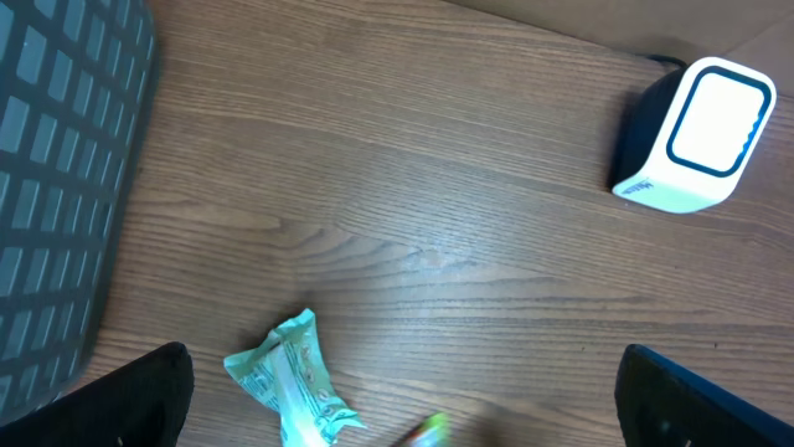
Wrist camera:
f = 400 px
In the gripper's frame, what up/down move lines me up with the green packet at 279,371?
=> down: 6.6 in
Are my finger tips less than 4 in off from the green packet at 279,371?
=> no
